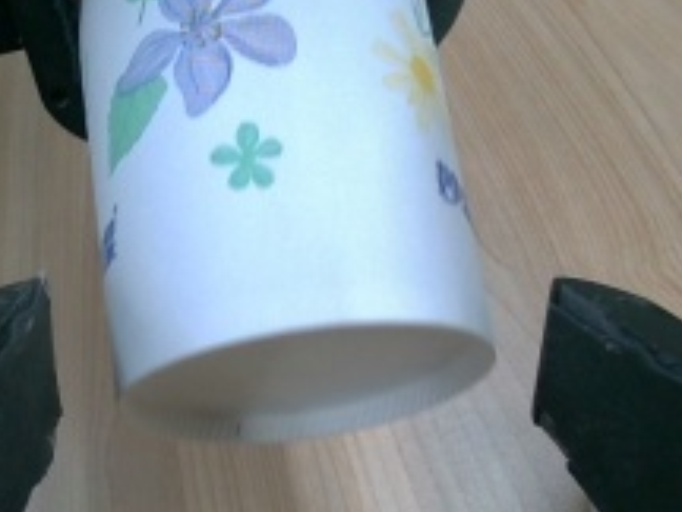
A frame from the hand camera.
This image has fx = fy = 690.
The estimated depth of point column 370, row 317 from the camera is 76 mm.
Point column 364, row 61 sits 87 mm from the camera.
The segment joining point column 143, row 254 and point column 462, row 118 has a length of 231 mm.
